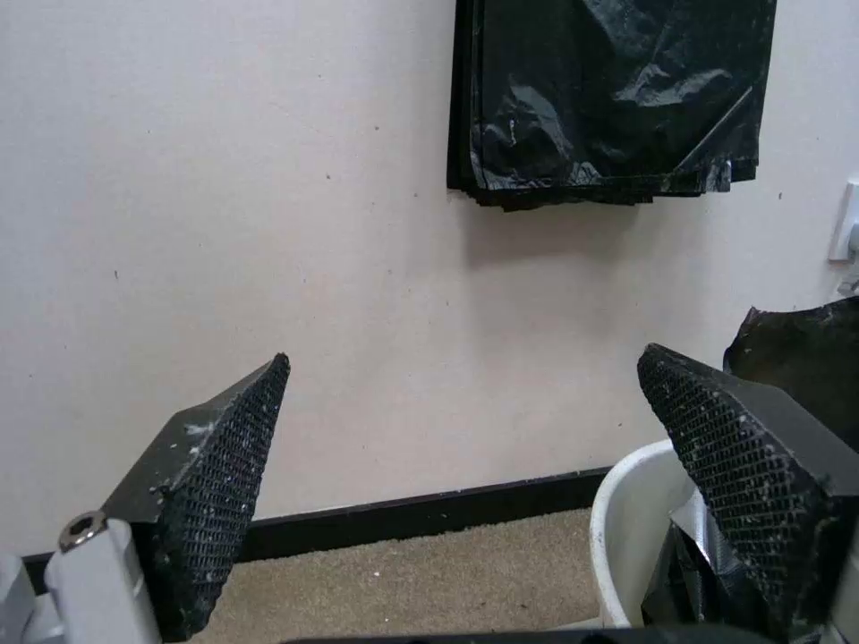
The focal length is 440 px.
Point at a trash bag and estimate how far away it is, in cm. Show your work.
Position in the image: (618, 101)
Opposite edges: (451, 104), (762, 104)
Span in pixels = 762 - 451 = 311 px
True span: about 35.4 cm
Depth = focal length * true span / span in pixels = 440 * 35.4 / 311 = 50.1 cm
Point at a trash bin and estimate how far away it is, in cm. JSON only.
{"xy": [649, 484], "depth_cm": 36.8}
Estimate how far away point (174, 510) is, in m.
0.08
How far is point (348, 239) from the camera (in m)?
0.56
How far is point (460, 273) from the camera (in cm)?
59.3
